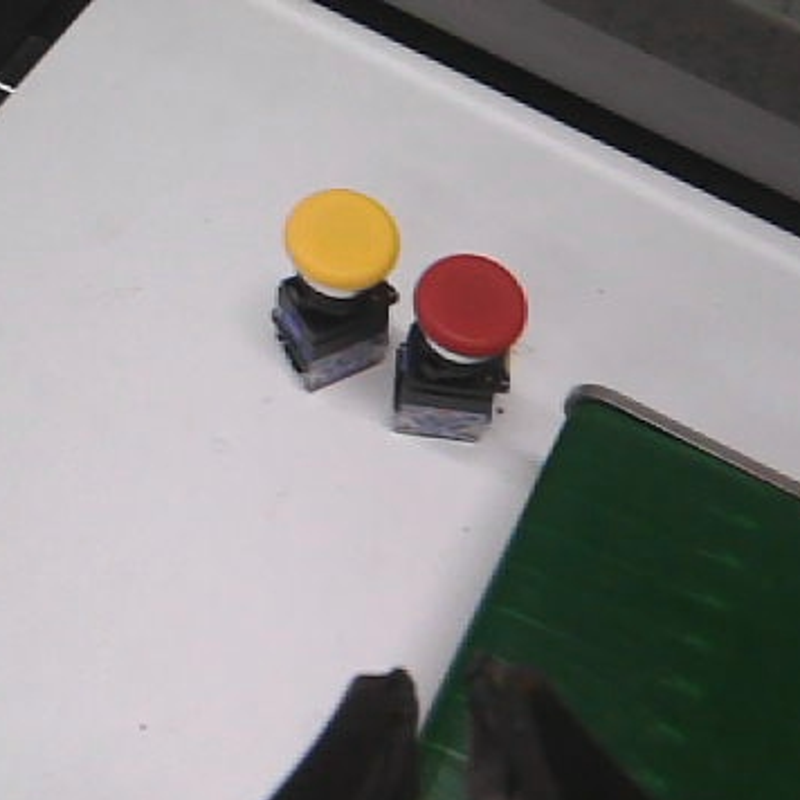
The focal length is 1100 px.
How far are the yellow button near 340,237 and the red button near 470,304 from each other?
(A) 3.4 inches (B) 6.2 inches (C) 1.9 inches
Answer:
C
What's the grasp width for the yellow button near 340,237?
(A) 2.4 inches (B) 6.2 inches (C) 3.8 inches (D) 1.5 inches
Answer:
D
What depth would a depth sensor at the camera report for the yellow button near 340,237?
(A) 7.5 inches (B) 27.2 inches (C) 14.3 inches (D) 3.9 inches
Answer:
C
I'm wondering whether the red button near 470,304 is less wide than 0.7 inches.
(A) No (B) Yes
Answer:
A
